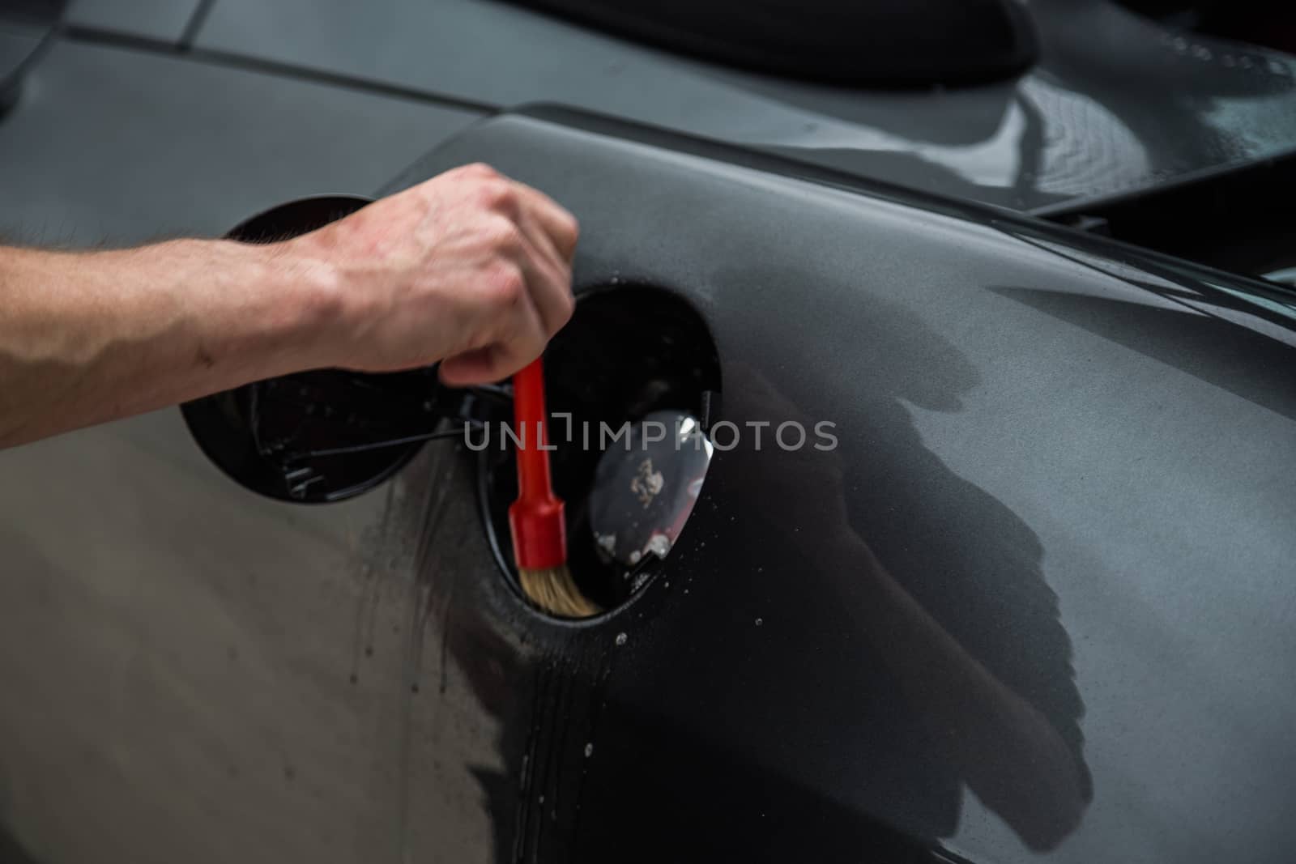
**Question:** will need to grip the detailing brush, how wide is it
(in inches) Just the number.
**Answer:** 1.0

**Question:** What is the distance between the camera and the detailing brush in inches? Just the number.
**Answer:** 35.0

